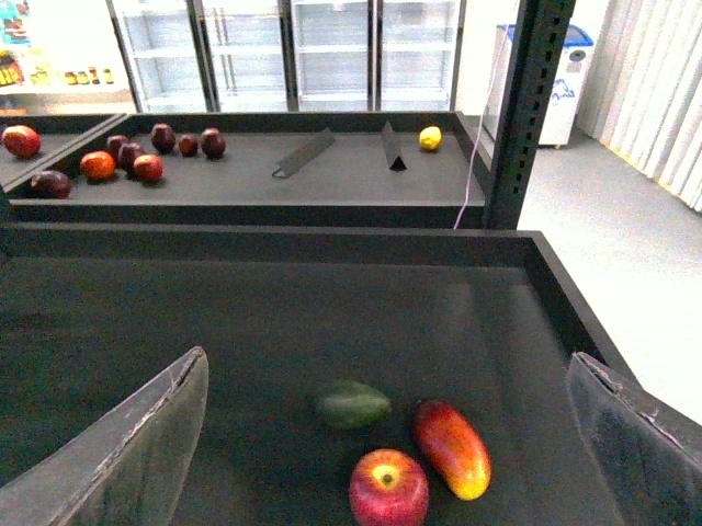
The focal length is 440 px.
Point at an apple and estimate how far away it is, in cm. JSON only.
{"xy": [386, 489], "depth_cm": 42.2}
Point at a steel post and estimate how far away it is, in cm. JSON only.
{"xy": [527, 109], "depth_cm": 70.8}
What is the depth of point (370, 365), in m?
0.633
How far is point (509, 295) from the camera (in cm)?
77.7
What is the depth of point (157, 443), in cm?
7.7
